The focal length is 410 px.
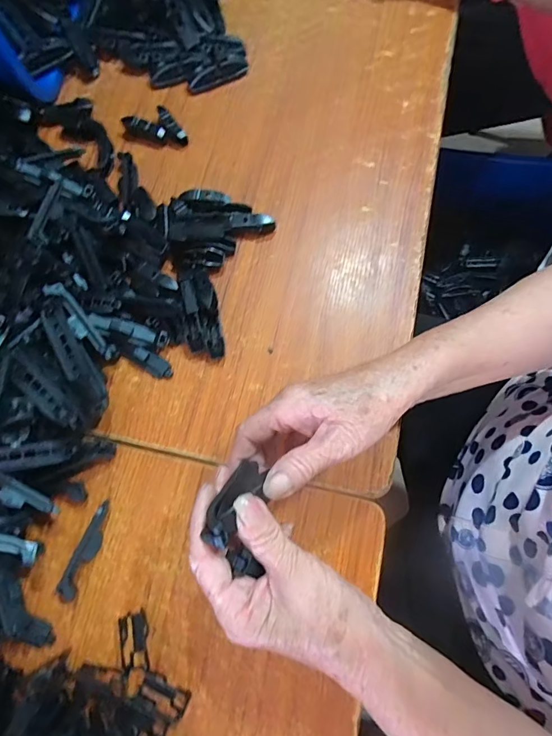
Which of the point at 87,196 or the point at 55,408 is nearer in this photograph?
the point at 55,408

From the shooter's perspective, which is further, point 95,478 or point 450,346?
point 95,478

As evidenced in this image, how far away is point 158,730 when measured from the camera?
298mm

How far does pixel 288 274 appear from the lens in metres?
0.398

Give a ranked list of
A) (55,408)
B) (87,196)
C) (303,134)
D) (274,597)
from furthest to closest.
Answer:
(303,134) → (87,196) → (55,408) → (274,597)

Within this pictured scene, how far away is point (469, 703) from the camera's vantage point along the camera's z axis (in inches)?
9.20

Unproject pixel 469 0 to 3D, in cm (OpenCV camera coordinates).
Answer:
(27.1, -51.5, 56.9)

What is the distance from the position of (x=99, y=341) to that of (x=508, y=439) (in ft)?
1.248

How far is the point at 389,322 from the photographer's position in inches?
14.83

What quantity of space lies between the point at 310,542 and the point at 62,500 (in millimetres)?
209

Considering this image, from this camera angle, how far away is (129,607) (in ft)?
1.057

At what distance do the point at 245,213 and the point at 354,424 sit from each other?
250 millimetres

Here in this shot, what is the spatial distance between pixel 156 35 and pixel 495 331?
48.4cm

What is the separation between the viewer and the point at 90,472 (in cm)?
35.2

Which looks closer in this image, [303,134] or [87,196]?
[87,196]

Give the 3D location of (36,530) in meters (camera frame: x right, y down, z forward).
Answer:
(-0.202, 0.138, 0.343)

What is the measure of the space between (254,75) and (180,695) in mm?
607

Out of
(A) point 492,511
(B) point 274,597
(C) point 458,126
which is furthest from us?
(C) point 458,126

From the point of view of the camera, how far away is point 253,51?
476 mm

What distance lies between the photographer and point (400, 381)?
26.3cm

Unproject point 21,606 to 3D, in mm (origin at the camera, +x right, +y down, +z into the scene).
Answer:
(-199, 186, 316)

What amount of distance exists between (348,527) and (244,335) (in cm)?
18.9

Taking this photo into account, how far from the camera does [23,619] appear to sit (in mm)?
312
